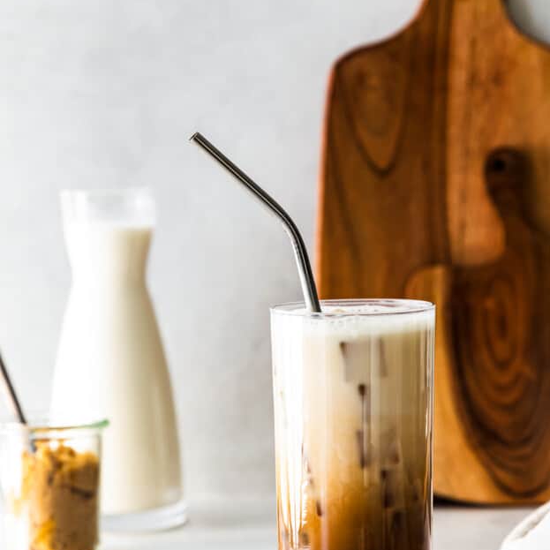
Can you estimate how wide the glass milk carafe at pixel x=118, y=357 actually is?
Answer: 6.1 cm
Which sits further from the lens, the glass milk carafe at pixel x=118, y=357 or the iced coffee drink?
Answer: the glass milk carafe
Figure out the length of the glass milk carafe at pixel x=118, y=357.
Answer: 18.9 cm
What's the range from the camera to the metal drinking straw at pixel x=280, y=214?
Answer: 73.4 cm
